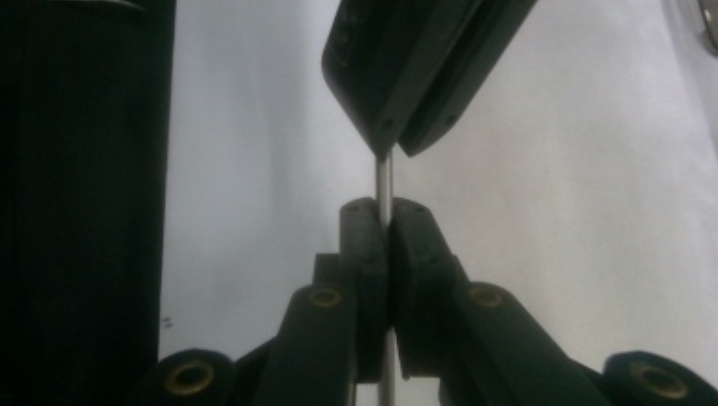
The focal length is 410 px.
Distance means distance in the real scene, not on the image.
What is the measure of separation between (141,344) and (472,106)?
151 mm

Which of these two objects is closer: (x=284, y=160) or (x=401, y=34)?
(x=401, y=34)

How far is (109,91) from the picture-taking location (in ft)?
0.423

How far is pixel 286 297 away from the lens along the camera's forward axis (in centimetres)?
12.8

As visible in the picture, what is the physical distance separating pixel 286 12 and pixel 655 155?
19.1cm

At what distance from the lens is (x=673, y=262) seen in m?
0.192

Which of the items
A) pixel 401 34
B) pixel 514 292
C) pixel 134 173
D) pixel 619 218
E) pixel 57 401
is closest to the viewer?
pixel 401 34

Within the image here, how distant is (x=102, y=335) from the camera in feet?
0.360

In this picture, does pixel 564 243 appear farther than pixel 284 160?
Yes

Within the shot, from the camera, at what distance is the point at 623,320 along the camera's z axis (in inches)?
6.78

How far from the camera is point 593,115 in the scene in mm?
201

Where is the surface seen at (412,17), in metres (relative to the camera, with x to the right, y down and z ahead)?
(0.008, -0.029, 0.065)

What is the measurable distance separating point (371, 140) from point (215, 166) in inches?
2.85

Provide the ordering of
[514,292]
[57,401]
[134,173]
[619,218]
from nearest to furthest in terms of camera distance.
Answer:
[57,401]
[134,173]
[514,292]
[619,218]

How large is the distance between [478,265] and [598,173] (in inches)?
3.28

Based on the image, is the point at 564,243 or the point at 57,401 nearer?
the point at 57,401

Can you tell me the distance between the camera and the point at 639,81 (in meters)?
0.221

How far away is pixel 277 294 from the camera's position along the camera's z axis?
128 millimetres

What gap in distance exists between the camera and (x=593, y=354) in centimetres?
16.2

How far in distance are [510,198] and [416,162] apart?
4.3 centimetres

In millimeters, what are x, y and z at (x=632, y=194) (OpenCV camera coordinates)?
(128, -4, 196)

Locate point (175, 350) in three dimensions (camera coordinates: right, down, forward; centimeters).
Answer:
(-5.2, 4.2, 11.4)

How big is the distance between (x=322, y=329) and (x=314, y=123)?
104mm
